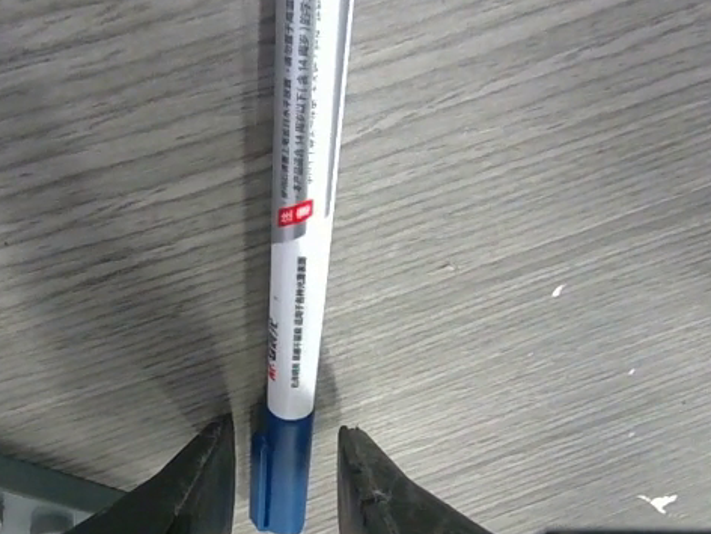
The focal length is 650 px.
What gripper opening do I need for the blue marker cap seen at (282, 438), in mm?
~13 mm
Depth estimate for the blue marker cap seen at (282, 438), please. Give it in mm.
~143 mm
